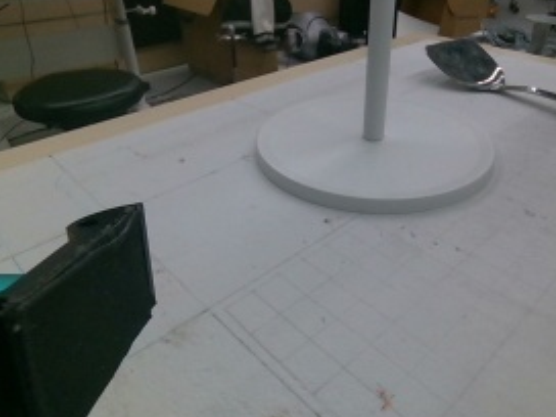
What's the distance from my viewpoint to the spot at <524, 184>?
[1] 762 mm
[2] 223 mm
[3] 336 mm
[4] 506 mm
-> 3
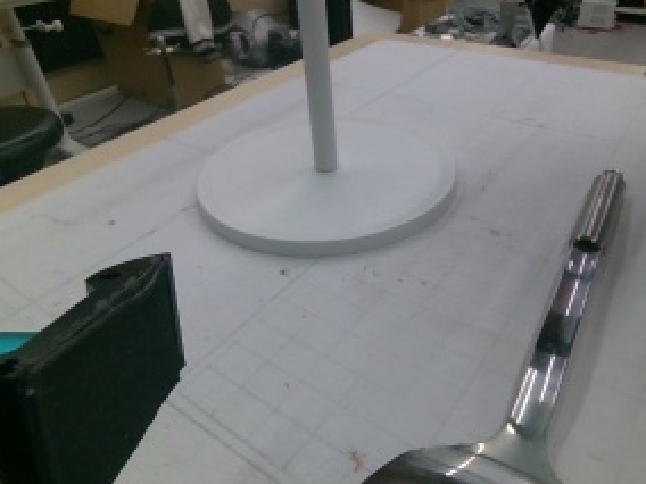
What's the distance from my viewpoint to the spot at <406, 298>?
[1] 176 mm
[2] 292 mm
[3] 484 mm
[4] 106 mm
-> 2
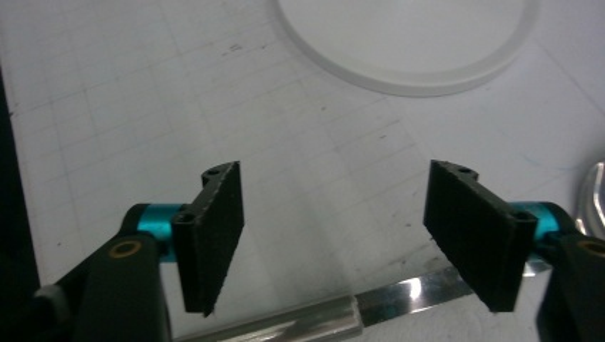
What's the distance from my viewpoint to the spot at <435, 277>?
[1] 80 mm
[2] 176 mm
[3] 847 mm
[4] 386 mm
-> 2
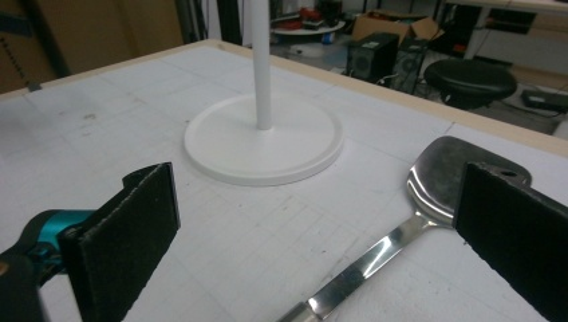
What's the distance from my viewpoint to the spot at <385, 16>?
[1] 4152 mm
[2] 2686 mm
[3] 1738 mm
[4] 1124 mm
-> 2
